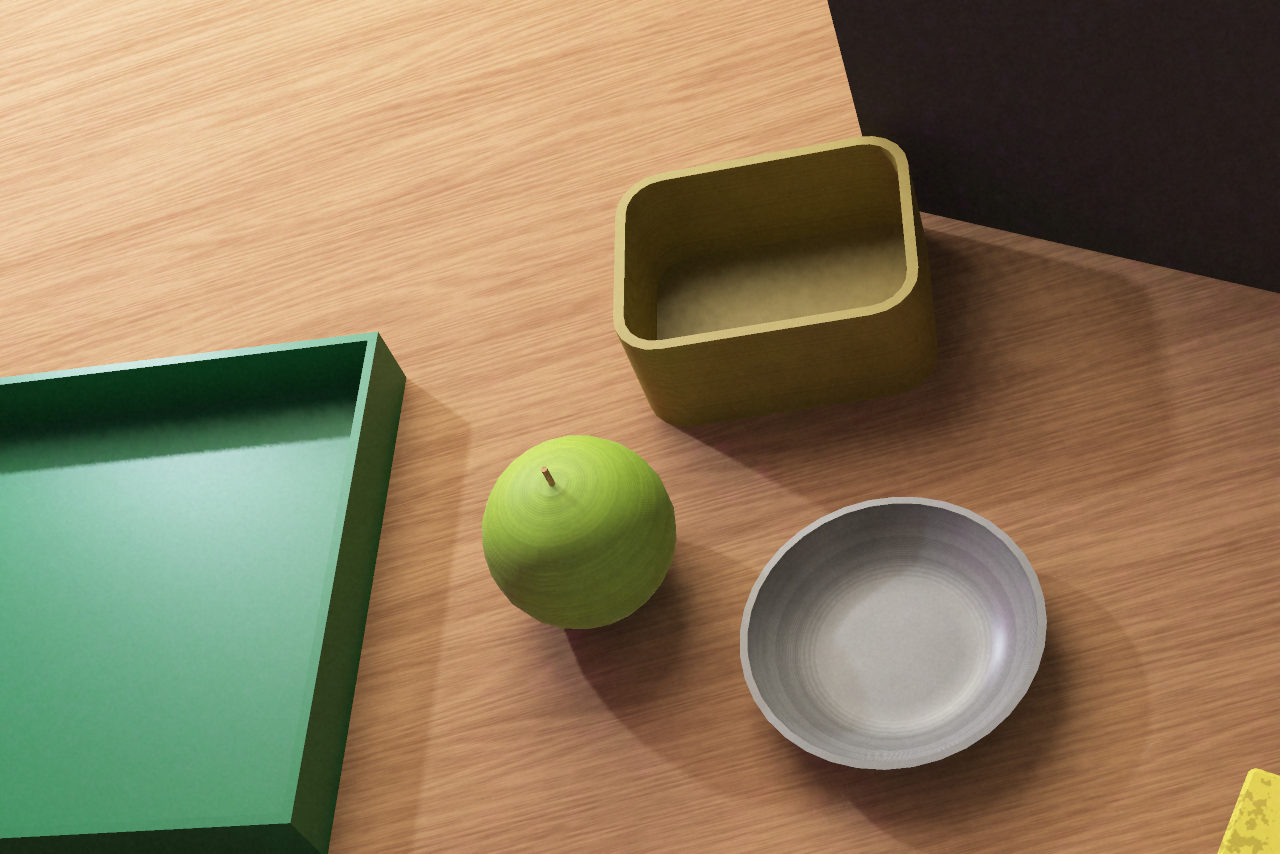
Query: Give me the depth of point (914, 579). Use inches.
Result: About 29 inches
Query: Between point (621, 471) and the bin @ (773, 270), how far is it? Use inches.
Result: About 6 inches
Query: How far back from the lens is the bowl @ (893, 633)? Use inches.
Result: About 29 inches
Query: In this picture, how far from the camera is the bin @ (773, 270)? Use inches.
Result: About 33 inches
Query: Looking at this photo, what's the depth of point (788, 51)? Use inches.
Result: About 37 inches
